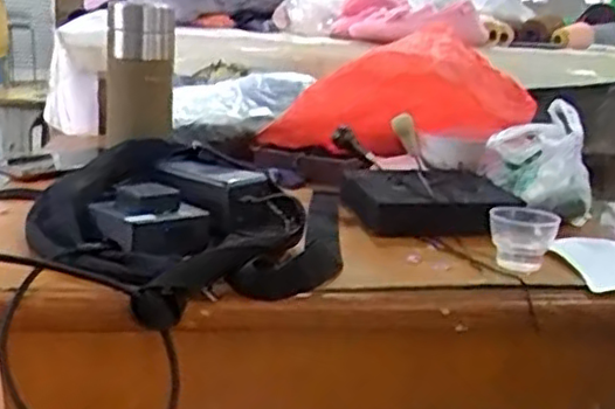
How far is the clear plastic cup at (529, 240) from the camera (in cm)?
64.6
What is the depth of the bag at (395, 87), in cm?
94.9
